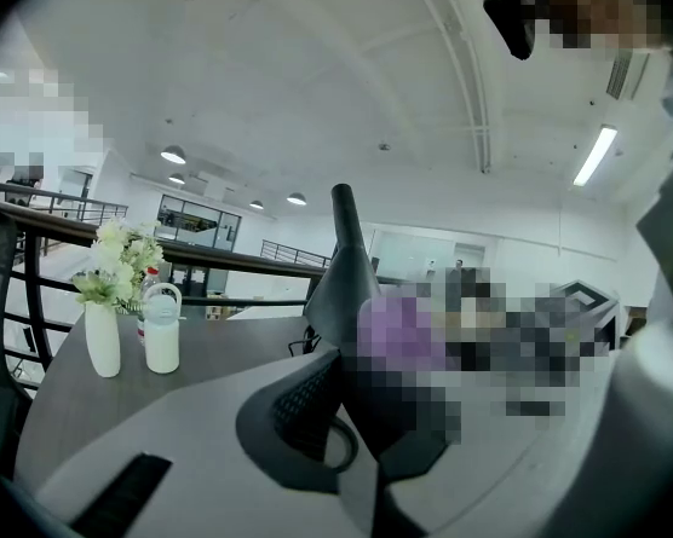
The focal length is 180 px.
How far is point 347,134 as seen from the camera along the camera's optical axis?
9.644ft

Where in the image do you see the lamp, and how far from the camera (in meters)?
[344,267], 0.230 meters

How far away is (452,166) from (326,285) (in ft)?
13.39

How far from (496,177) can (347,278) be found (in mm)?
3973

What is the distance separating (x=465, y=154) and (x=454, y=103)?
1.16m

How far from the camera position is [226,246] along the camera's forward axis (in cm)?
603.0

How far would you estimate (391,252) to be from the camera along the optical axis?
4.82 metres

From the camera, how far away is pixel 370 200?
4047mm

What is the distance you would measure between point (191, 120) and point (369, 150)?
150.20 inches

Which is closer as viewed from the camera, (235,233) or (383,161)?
(383,161)

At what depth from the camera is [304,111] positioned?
248.5 centimetres

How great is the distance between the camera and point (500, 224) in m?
2.43

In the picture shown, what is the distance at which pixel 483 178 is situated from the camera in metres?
2.55

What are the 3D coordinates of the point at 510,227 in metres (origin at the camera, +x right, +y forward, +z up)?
(2.948, 2.318, 0.652)

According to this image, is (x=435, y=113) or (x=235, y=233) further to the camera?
(x=235, y=233)

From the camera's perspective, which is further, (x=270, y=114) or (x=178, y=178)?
(x=178, y=178)

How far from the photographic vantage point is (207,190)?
4645 millimetres

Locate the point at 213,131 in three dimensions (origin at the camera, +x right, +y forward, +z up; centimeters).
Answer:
(-272.6, 291.0, 297.0)
